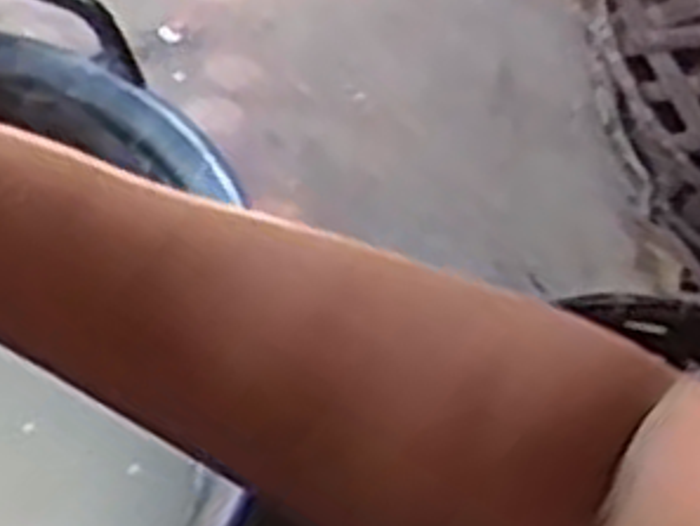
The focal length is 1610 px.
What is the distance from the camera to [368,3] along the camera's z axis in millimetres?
1060

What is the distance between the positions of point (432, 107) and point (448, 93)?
0.58 inches

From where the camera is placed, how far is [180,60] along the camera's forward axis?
1041 millimetres

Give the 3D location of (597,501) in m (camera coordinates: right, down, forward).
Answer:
(0.065, 0.062, 0.418)

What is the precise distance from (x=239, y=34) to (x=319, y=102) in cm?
9.0

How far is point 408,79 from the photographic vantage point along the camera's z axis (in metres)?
1.031

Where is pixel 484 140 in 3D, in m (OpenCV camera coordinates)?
(0.084, -0.077, 1.005)

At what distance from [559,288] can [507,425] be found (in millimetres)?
544

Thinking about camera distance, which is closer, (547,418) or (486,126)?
(547,418)

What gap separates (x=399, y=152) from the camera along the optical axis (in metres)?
1.003

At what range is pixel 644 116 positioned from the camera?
0.937 m

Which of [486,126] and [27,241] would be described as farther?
[486,126]

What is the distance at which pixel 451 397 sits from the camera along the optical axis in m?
0.416

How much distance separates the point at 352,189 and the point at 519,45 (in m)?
0.155

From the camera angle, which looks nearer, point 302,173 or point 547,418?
point 547,418

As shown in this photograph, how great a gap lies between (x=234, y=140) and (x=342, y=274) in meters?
0.585

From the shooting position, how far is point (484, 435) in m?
0.416

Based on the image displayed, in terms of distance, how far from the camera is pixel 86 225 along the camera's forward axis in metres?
0.414

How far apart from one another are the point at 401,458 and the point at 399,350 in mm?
29

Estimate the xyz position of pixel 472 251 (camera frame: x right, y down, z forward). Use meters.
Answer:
(0.074, -0.007, 0.969)

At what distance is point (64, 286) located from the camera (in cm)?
41.7
